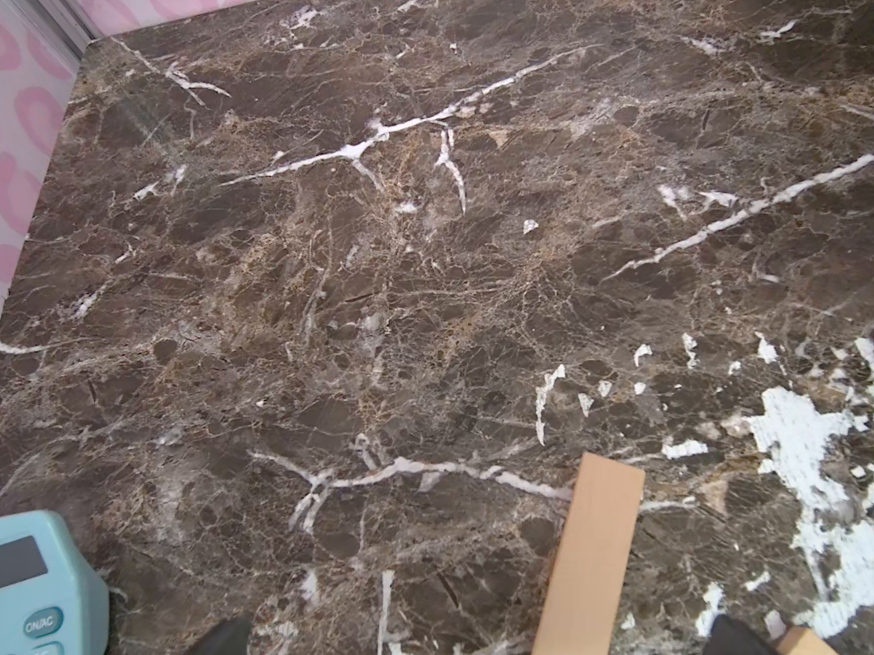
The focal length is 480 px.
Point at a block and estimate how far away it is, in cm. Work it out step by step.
Position in the image: (574, 622)
Edges: (553, 564), (623, 581)
Size in the image = sqrt((623 - 553)^2 + (581 - 564)^2) = 72 px
Physical size: about 3.0 cm
Distance = focal length * physical size / size in the image = 480 * 3.0 / 72 = 20.0 cm
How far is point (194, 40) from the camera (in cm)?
41.7
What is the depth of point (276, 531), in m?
0.246
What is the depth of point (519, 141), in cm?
32.0
